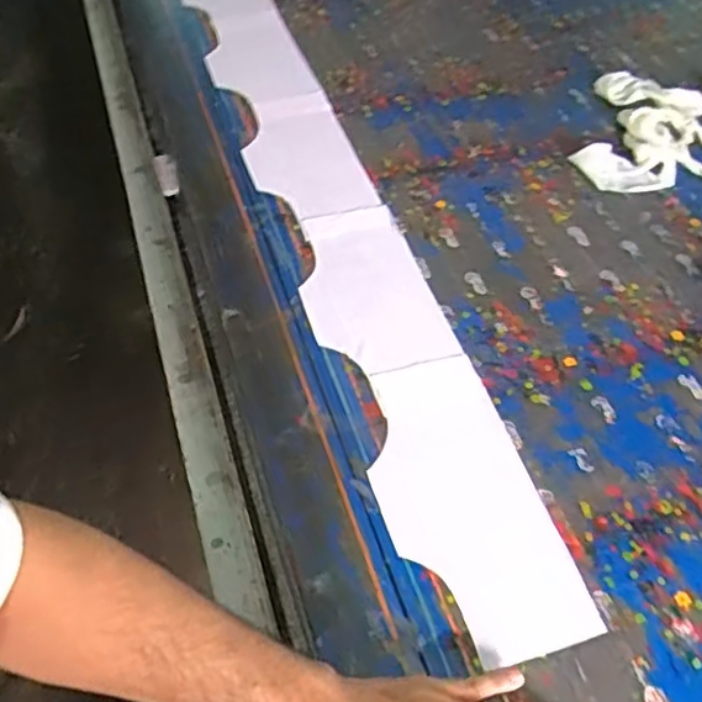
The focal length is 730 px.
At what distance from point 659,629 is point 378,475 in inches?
10.14

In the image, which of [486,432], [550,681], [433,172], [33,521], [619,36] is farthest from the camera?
[619,36]

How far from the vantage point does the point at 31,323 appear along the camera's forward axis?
86.81 inches

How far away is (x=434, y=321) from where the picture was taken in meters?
0.768

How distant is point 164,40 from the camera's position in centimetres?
119.5

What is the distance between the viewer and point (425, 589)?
58.1 centimetres

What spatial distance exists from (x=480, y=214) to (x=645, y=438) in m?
0.348

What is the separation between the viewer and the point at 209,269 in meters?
0.855

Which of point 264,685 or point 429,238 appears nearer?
point 264,685

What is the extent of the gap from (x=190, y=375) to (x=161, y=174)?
0.337 metres

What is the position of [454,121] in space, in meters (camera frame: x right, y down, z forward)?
(0.145, -0.321, 1.019)

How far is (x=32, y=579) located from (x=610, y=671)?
41.9 cm

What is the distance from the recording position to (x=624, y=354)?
2.495 feet

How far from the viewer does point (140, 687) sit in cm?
41.6

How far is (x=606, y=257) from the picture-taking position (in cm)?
85.8

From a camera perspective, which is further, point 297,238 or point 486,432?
point 297,238

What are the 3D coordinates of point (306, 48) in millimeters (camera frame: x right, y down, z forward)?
(-68, -463, 1116)

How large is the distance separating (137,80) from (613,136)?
0.722 meters

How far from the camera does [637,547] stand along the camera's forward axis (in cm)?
61.8

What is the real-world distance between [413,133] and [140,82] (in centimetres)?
45.6

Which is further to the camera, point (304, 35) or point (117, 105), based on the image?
point (304, 35)

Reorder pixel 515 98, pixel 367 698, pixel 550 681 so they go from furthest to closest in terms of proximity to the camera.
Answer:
pixel 515 98 → pixel 550 681 → pixel 367 698

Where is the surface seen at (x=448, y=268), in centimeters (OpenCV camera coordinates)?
(11.1, -9.4, 82.7)
